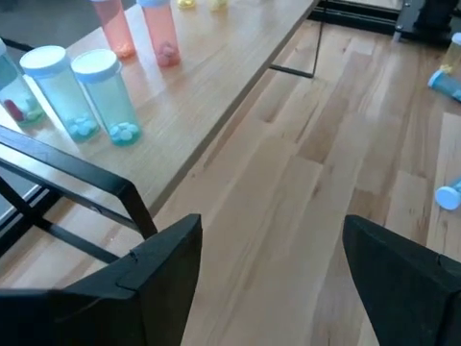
would sliding the white cap at pixel (96, 66) to the right take it further from the gripper? True or false?
false

Find the white cap at pixel (96, 66) in the image. Is the pale blue bottle at pixel (456, 192) to the right or left of it?
right

Taking the pink bottle at pixel (170, 53) as reference, does the white cap at pixel (96, 66) lie to the right or left of it in the picture?
left

Depth check: is the white cap at pixel (96, 66) closer to or farther from the camera than the pink bottle at pixel (170, 53) is? Answer closer or farther.
closer

If a person carried the white cap at pixel (96, 66) to the pale blue bottle at pixel (456, 192), would they be moving it farther from the camera or closer to the camera?
farther

